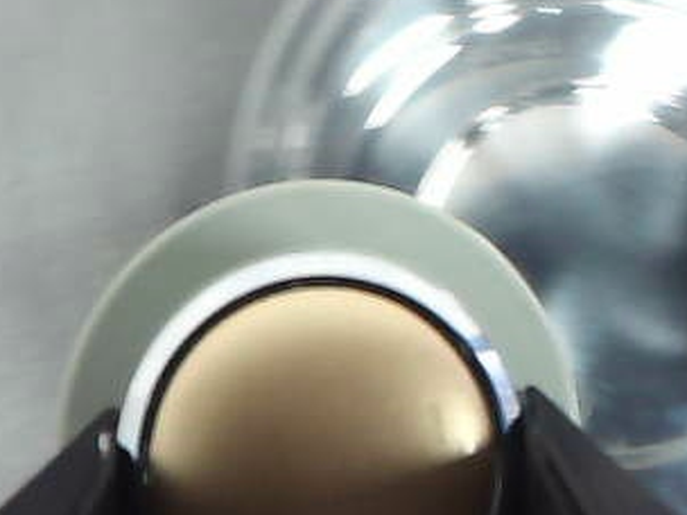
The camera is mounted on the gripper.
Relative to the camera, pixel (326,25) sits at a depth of 28 centimeters.
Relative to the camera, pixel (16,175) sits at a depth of 42 centimeters.
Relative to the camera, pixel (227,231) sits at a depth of 13 centimeters.
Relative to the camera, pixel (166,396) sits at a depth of 11 centimeters.
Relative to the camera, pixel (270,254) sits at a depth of 12 centimeters.
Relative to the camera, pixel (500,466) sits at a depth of 11 centimeters.
